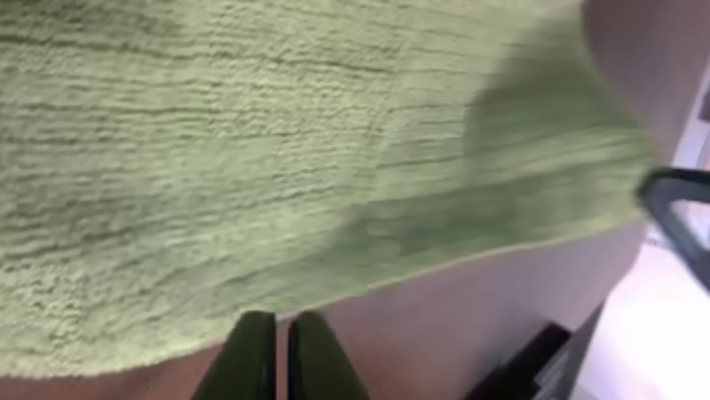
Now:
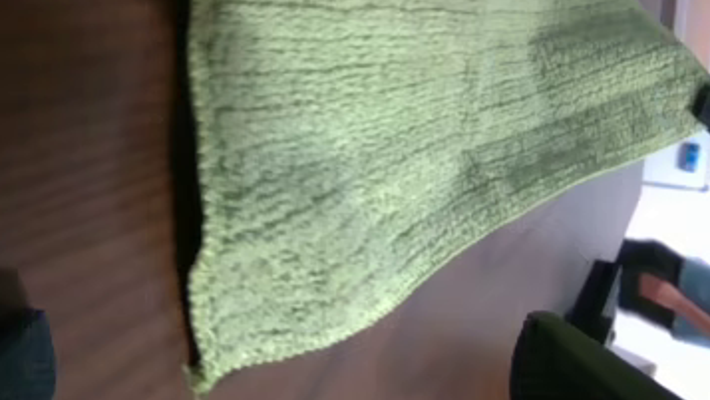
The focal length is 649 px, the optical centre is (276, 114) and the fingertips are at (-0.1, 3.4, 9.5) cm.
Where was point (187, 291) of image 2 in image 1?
out of view
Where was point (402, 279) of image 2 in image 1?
[217, 324]
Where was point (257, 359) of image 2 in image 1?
[11, 372]
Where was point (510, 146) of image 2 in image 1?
[414, 206]
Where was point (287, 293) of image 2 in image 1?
[42, 320]
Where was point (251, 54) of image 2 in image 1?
[39, 89]
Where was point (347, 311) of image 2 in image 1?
[115, 347]
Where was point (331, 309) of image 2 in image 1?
[93, 343]
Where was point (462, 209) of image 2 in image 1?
[329, 263]
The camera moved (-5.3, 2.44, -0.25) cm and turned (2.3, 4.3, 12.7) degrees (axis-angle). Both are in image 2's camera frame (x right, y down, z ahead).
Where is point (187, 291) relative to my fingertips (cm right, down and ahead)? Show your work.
Match in image 1: out of view, so can't triangulate
Depth by eye ≈ 12.6 cm
Right of the camera = (x - centre x) * depth / focal length = (187 - 276) * 12.6 / 649 = -1.7 cm
Down from the camera = (y - centre y) * depth / focal length = (291 - 114) * 12.6 / 649 = 3.4 cm
Offset = (right, down, depth) - fingertips = (-1.7, 3.4, 12.6) - (-0.1, 3.4, 9.5) = (-1.6, 0.0, 3.1) cm
Between the fingers? no
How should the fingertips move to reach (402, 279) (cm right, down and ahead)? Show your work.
Match in image 1: (217, 324)
Lens distortion: small
With the camera's turn undone = (217, 324) rotated by (-2.3, -4.3, -12.7) degrees = (218, 368)
Disparity in x = 218 - 402 = -184 px
Pixels from centre = 218 - 276 = -58 px
Depth = (focal length * move right - pixels from centre * move ahead) / disparity = (649 * (-5.3) - (-58) * (-0.25)) / (-184) = (-3439.7 - 14.5) / (-184) = -3454.2 / (-184) = 18.8 cm
Right of the camera = (x - centre x) * depth / focal length = (402 - 276) * 18.8 / 649 = 3.6 cm
Down from the camera = (y - centre y) * depth / focal length = (279 - 114) * 18.8 / 649 = 4.8 cm
Offset = (right, down, depth) - fingertips = (3.6, 4.8, 18.8) - (-0.1, 3.4, 9.5) = (3.7, 1.4, 9.3) cm
Between the fingers? no
